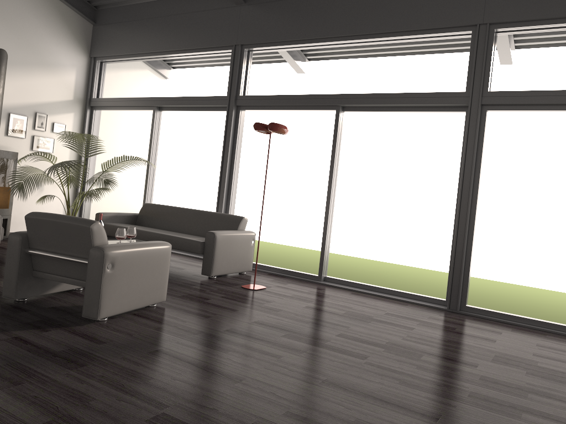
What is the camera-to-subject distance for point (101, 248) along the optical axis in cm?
343

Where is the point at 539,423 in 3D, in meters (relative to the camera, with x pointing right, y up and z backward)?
(1.33, -1.20, -2.55)

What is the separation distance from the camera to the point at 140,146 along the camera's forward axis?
31.9 ft

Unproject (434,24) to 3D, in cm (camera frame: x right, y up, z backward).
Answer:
(169, 188, -545)

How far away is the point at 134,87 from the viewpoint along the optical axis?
9.46 m

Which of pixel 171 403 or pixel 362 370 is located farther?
pixel 362 370

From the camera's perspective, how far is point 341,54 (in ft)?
26.4

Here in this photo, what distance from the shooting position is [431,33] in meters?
5.50

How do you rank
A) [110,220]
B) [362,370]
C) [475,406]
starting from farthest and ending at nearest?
[110,220], [362,370], [475,406]

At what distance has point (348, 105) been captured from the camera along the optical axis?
6.04 meters

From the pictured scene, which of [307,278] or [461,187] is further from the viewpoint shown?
[307,278]

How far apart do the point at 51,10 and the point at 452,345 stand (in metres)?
7.69

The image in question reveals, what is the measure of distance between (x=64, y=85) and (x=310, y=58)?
4183 millimetres

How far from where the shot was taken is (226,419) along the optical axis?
7.27ft

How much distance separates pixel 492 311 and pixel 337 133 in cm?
267

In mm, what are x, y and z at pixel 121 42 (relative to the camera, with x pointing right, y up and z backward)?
(-2676, 2499, -8136)

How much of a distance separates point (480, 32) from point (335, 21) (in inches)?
68.7

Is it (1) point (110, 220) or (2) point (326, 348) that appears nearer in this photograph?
(2) point (326, 348)

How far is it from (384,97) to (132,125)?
557 cm

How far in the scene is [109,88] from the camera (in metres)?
8.97

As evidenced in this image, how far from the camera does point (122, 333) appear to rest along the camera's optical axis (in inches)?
129

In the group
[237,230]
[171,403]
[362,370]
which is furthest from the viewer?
[237,230]

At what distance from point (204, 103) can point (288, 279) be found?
289 cm
